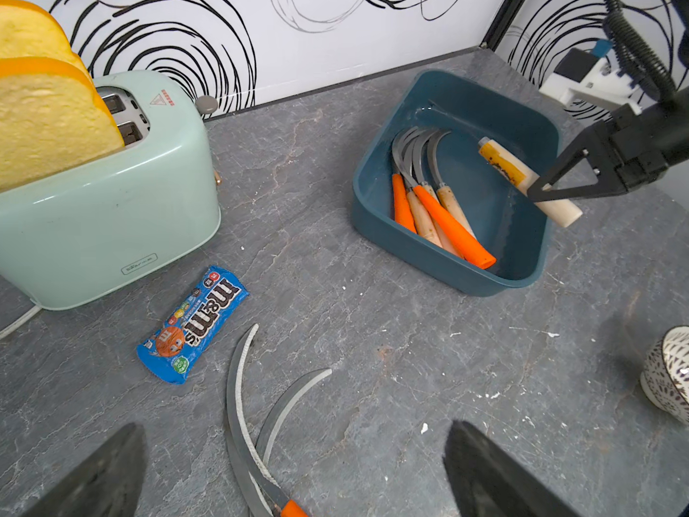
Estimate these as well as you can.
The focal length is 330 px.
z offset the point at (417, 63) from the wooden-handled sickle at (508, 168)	12.8in
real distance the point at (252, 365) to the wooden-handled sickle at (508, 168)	14.7in
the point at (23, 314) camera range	12.3in
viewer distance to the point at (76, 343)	12.4in
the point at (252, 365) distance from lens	14.0in
